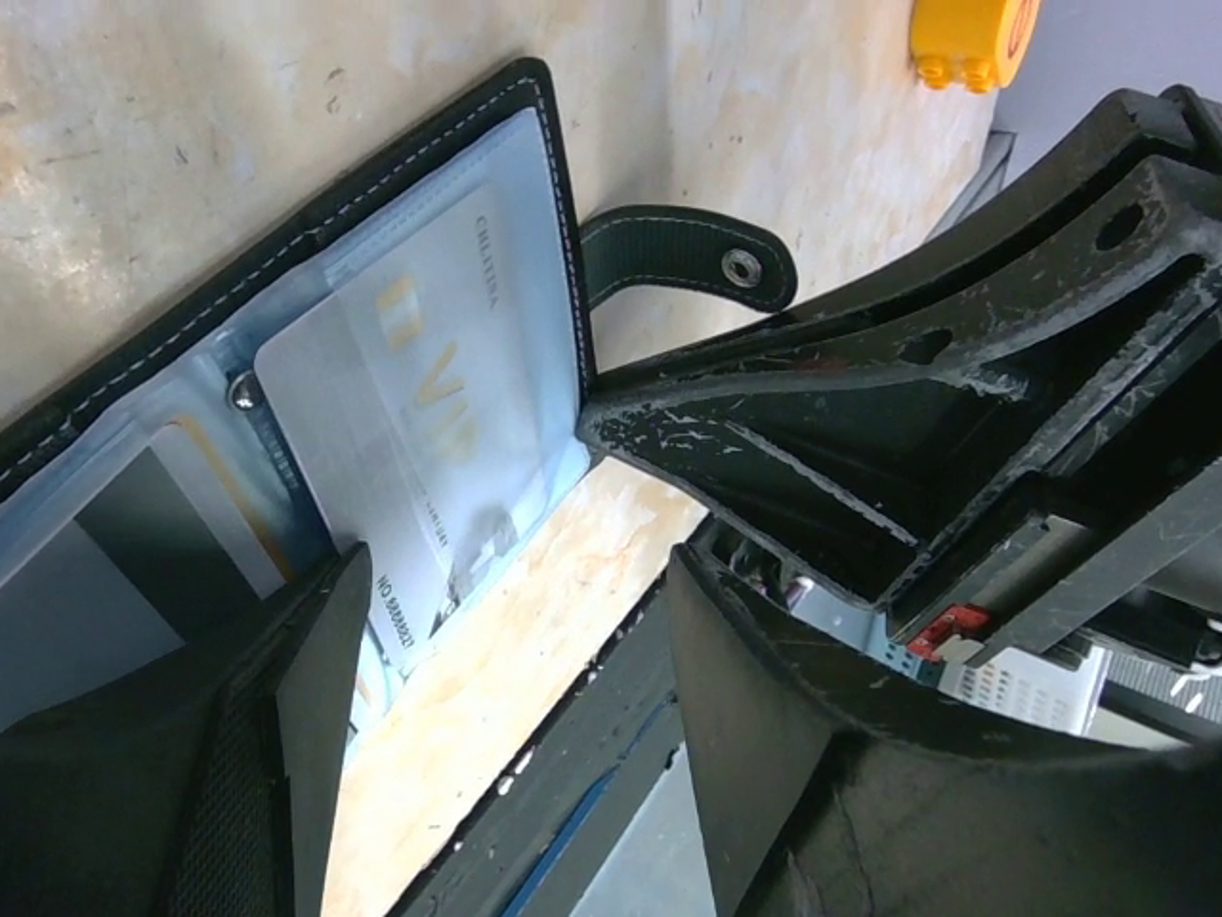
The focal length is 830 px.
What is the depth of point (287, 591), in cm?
11.9
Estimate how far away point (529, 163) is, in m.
0.149
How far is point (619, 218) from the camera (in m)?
0.179
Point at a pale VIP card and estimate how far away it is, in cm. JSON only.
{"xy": [394, 381], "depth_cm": 14.1}
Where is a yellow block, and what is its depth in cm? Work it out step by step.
Location: (955, 48)
Endpoints: (911, 46), (1026, 46)
Span in pixels = 1026 - 911 = 115 px
Actual span ≈ 4.7 cm
Depth = focal length × actual span / span in pixels = 830 × 4.7 / 115 = 33.9 cm
